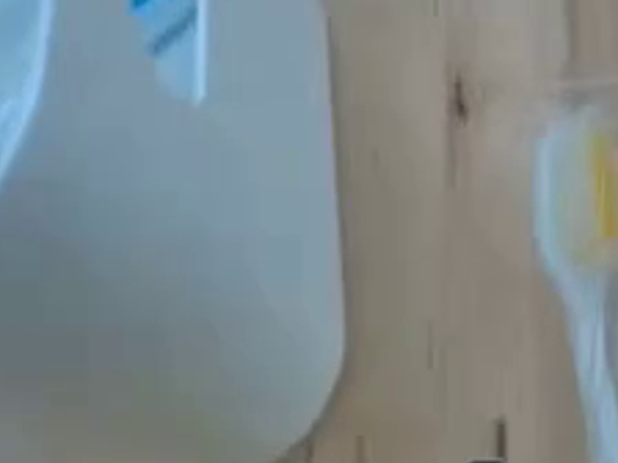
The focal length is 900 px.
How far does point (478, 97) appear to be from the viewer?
0.604 feet

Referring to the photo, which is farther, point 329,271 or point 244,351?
point 329,271

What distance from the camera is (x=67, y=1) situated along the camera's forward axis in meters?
0.115

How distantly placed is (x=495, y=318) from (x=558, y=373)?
0.055 ft

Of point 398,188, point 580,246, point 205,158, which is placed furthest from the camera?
point 398,188

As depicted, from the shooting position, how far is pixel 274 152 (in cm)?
15.8

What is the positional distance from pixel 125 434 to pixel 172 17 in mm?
90

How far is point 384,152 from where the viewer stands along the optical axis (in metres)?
0.189

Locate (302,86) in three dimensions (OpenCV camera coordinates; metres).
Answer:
(0.000, -0.028, 0.182)

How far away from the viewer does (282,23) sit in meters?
0.180

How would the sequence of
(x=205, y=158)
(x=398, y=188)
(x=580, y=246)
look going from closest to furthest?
(x=205, y=158) → (x=580, y=246) → (x=398, y=188)

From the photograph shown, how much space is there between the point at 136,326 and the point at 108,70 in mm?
32

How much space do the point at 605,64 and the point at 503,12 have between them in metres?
0.029

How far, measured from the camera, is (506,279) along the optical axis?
0.160 m

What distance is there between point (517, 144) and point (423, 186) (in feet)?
0.067

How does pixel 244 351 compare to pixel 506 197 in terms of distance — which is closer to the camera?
pixel 244 351

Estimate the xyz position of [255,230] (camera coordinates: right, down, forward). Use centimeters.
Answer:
(-0.7, 0.0, 14.3)

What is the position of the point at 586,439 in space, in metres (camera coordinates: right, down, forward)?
(0.044, 0.033, 0.137)

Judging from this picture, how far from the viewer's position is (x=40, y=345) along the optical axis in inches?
4.54

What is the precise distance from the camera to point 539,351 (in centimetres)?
14.9

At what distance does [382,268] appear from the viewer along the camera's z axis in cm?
17.5

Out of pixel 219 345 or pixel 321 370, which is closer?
pixel 219 345

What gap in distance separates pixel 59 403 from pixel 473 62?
0.109 m
